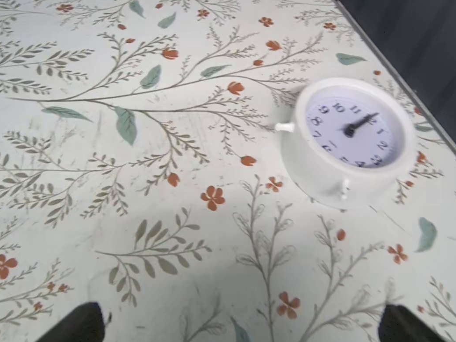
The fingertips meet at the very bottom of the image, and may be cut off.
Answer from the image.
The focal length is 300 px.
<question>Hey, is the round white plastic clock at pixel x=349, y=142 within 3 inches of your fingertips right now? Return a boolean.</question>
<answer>False</answer>
